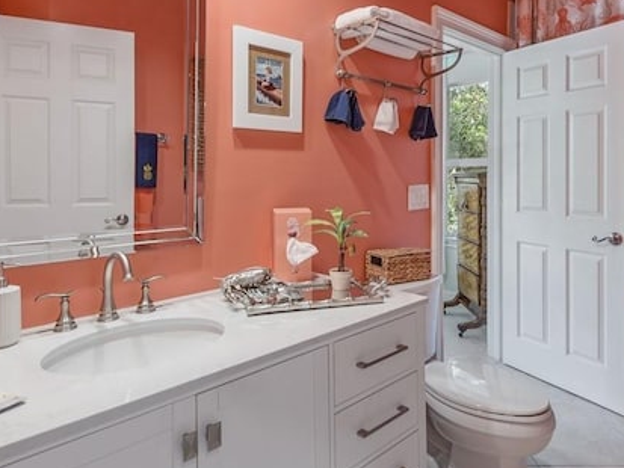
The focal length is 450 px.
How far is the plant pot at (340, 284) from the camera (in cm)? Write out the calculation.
Edge pixels: (340, 270), (340, 300)
Actual size ≈ 10.3 cm
Apparent size = 300 - 270 = 30 px
Distance = focal length × actual size / apparent size = 450 × 10.3 / 30 = 154.5 cm
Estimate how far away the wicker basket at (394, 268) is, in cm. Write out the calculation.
Edge pixels: (365, 266), (430, 265)
Actual size ≈ 28.9 cm
Apparent size = √((430 - 365)² + (266 - 265)²) = 65 px
Distance = focal length × actual size / apparent size = 450 × 28.9 / 65 = 200.1 cm
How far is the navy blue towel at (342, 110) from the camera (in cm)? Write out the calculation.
Edge pixels: (351, 88), (351, 130)
Actual size ≈ 17.2 cm
Apparent size = 130 - 88 = 42 px
Distance = focal length × actual size / apparent size = 450 × 17.2 / 42 = 184.3 cm
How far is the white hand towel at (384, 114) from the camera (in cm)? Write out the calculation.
Edge pixels: (386, 98), (386, 133)
Actual size ≈ 16.3 cm
Apparent size = 133 - 98 = 35 px
Distance = focal length × actual size / apparent size = 450 × 16.3 / 35 = 209.6 cm
